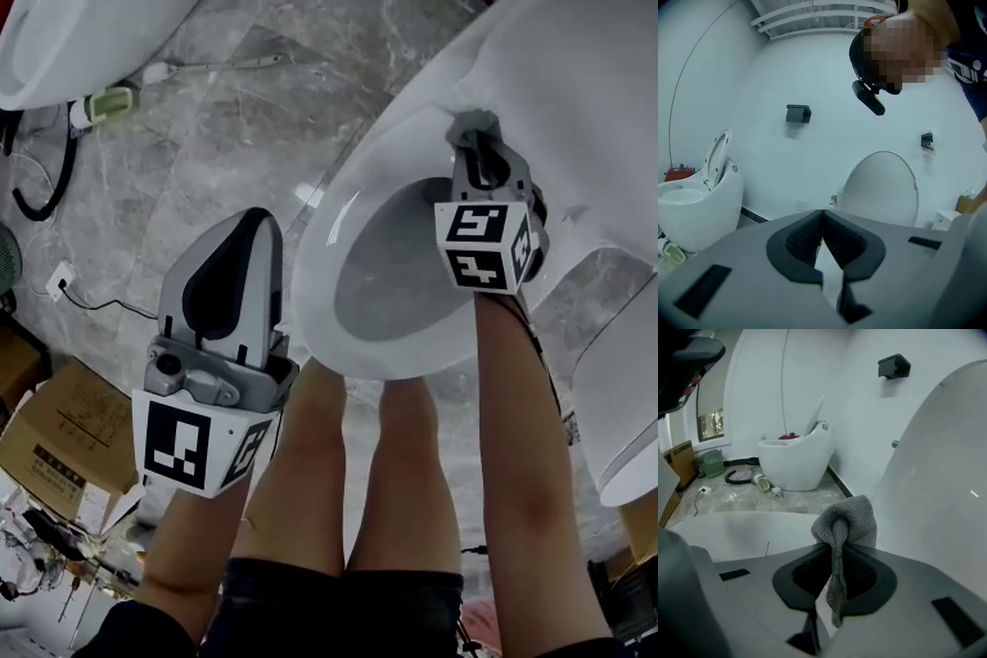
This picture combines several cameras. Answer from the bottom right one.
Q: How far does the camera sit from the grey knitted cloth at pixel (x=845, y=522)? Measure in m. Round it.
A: 0.10 m
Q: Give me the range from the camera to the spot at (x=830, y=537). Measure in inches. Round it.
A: 4 in
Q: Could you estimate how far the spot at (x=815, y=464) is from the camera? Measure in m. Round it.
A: 0.81 m
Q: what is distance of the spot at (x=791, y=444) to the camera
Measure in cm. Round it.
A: 69 cm
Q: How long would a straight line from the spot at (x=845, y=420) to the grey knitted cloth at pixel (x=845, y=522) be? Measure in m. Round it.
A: 1.18 m
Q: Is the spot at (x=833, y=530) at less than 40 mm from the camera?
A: no
